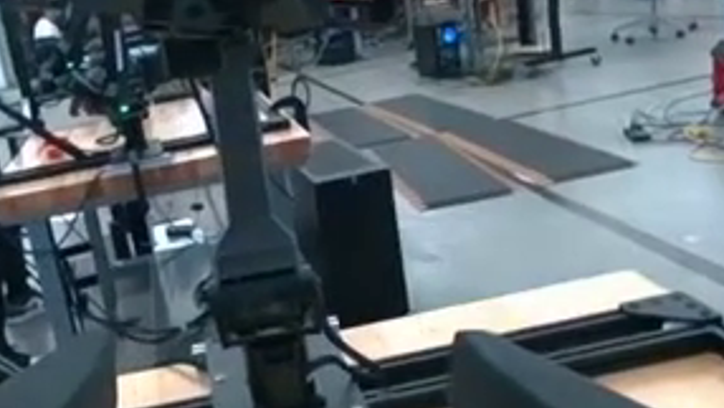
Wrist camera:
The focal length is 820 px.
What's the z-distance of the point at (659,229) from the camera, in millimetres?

3362 millimetres

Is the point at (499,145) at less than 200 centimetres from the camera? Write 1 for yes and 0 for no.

0

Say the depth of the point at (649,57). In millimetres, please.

6347 millimetres

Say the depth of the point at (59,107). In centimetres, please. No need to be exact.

223 centimetres

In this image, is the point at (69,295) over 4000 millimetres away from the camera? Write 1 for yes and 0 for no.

0

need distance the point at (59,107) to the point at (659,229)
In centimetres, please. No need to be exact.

231 centimetres

